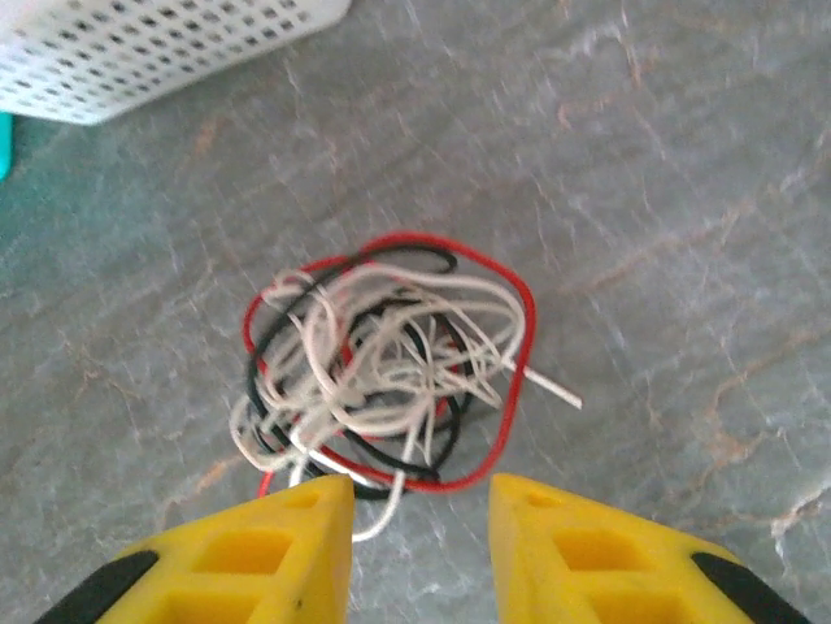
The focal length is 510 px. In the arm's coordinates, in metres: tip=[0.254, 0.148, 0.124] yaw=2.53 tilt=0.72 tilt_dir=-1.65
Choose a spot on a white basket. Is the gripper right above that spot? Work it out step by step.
White basket: at (85, 61)
Going straight down, the gripper lands at: (538, 439)
Offset right in the image ≈ -0.187 m
Offset up in the image ≈ 0.168 m
Image right, in the arm's axes = (cos(yaw), sin(yaw)) = (cos(2.53), sin(2.53)) = (-0.819, 0.574)
Image up, in the arm's axes = (-sin(yaw), cos(yaw)) = (-0.574, -0.819)
Move = offset right * image right + offset up * image up = -0.187 * (-0.819, 0.574) + 0.168 * (-0.574, -0.819) = (0.057, -0.245) m
Goal = tip + move = (0.254, 0.148) + (0.057, -0.245) = (0.311, -0.097) m
Distance to move = sqrt(0.057^2 + (-0.245)^2) = 0.252 m
Lined up (within 0.02 m)? 0.252 >= 0.02, so no
